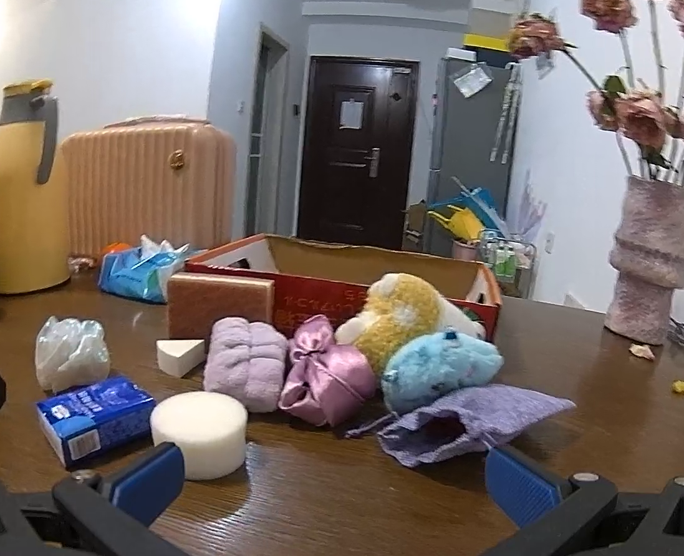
Question: The surface at (x=538, y=445) nearer to the lens than the surface at (x=171, y=329)? Yes or no?
Answer: Yes

Question: The surface at (x=319, y=158) nearer to the lens than the surface at (x=510, y=268)? Yes or no?
Answer: No

Question: The surface at (x=400, y=24) nearer to the lens than the surface at (x=447, y=163)? Yes or no?
Answer: No

